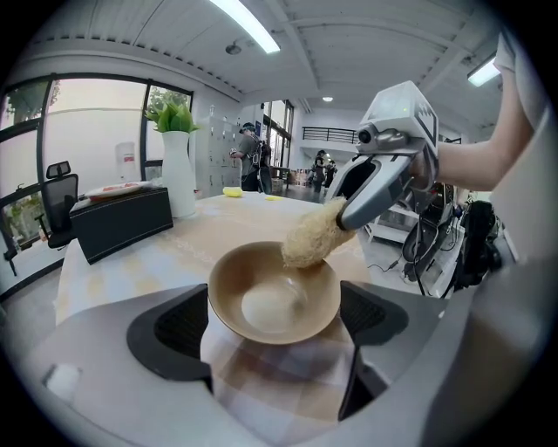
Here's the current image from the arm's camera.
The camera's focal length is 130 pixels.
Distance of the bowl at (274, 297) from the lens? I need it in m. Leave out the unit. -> 0.137
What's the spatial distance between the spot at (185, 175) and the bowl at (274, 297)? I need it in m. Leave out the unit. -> 0.371
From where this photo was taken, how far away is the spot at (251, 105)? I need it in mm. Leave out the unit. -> 2650
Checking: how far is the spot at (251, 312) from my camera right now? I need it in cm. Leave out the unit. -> 11.6
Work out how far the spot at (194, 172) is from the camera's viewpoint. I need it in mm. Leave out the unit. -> 2329
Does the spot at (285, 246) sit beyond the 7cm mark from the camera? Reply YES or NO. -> YES
